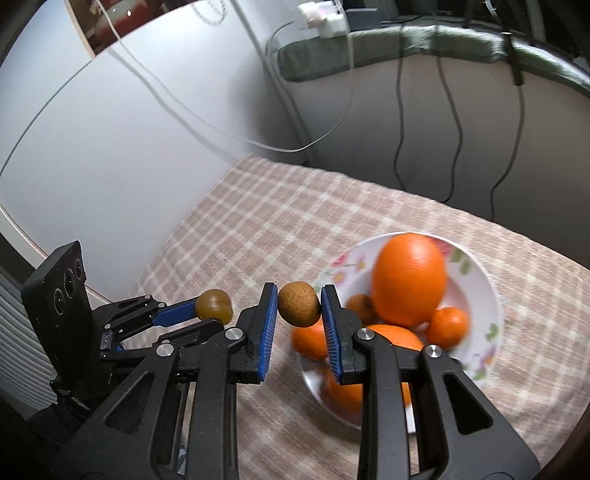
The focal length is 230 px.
1. How far from the camera would you say the spot at pixel column 249, row 289 is?
The camera is 274 millimetres from the spot at pixel column 249, row 289.
2. How far from the camera would you say the spot at pixel column 292, row 123 is?
The camera is 547 millimetres from the spot at pixel column 292, row 123.
3. How far from the camera would you say the spot at pixel column 482, row 236 is?
The camera is 196 millimetres from the spot at pixel column 482, row 236.
4. How far from the camera would you say the spot at pixel column 278, row 168 is?
The camera is 411 millimetres from the spot at pixel column 278, row 168.
5. How far from the camera would you say the spot at pixel column 250, row 246 is?
The camera is 317 millimetres from the spot at pixel column 250, row 246.
6. How far from the camera would you say the spot at pixel column 298, row 147 is?
The camera is 597 millimetres from the spot at pixel column 298, row 147.
7. From the camera, how far is the spot at pixel column 192, row 260?
It's 343 millimetres away.
